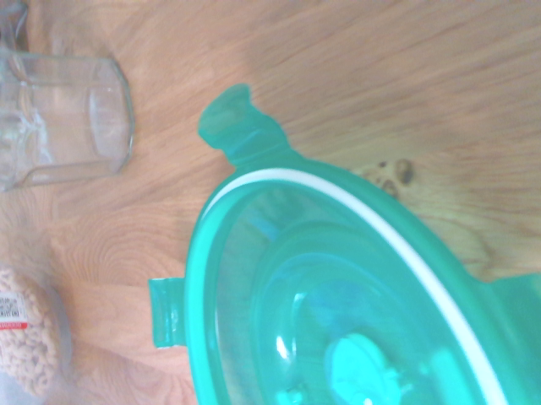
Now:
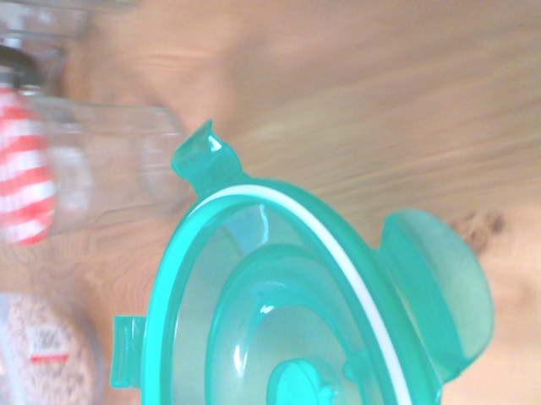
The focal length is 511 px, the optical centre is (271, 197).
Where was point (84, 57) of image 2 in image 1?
[43, 11]
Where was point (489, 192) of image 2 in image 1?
[405, 137]
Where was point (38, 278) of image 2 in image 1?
[13, 246]
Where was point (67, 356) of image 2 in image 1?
[26, 325]
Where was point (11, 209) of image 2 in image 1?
out of view
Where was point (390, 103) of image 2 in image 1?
[310, 38]
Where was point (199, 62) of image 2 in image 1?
[138, 6]
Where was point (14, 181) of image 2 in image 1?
out of view
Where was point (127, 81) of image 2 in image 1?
[78, 33]
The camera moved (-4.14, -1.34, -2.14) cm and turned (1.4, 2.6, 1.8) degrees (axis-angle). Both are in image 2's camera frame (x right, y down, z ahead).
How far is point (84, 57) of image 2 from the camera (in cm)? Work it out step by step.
Match in image 1: (43, 11)
Lens distortion: small
With the camera's turn undone = (43, 11) rotated by (-1.4, -2.6, -1.8) degrees = (11, 29)
Disparity in x = 11 − 84 = -73 px
Pixels from centre = 11 − 271 = -260 px
Depth = (focal length × move right − pixels from centre × move ahead) / disparity = (511 × (-4.14) − (-260) × (-2.14)) / (-73) = (-2115.54 − 556.4) / (-73) = -2671.94 / (-73) = 36.6 cm
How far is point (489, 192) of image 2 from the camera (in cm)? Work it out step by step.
Match in image 1: (405, 137)
Lens distortion: small
With the camera's turn undone = (405, 137) rotated by (-1.4, -2.6, -1.8) degrees = (378, 146)
Disparity in x = 378 − 489 = -111 px
Pixels from centre = 378 − 271 = 107 px
Depth = (focal length × move right − pixels from centre × move ahead) / disparity = (511 × (-4.14) − 107 × (-2.14)) / (-111) = (-2115.54 − (-228.98)) / (-111) = -1886.56 / (-111) = 17.0 cm
